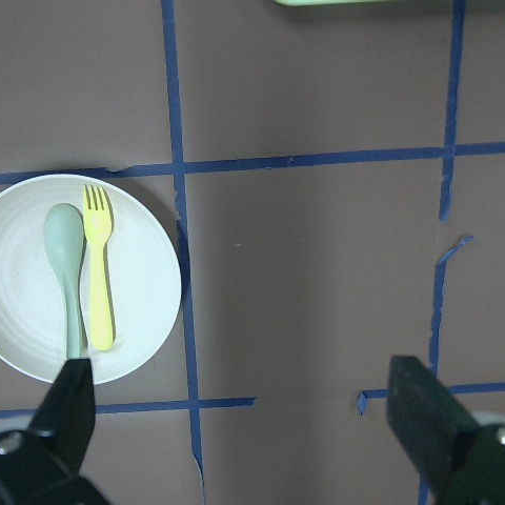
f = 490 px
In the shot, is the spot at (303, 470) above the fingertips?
no
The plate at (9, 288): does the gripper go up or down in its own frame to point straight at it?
down
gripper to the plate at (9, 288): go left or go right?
left
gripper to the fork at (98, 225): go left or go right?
left
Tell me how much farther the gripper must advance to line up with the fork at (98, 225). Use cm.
28.5
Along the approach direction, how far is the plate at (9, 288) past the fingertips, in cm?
29.7
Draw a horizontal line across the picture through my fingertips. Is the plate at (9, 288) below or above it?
above
